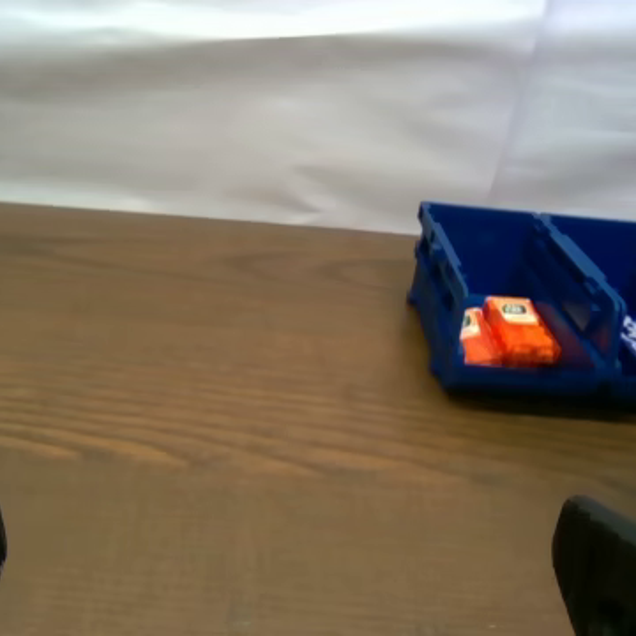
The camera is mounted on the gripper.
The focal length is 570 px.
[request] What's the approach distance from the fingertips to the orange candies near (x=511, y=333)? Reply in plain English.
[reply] The orange candies near (x=511, y=333) are 292 mm ahead.
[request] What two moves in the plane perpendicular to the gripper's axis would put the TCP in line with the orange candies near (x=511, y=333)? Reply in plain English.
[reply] You'd move 152 mm to the right and 113 mm down.
